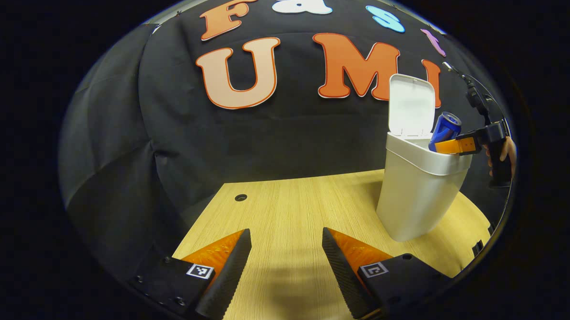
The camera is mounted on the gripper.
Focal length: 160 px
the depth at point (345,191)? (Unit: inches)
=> 21.9in
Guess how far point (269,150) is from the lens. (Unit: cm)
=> 58.4cm
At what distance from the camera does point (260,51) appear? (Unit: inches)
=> 14.4in
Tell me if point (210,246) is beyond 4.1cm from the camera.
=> yep
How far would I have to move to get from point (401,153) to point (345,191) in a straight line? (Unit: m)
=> 0.334m
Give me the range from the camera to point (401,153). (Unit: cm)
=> 26.5cm
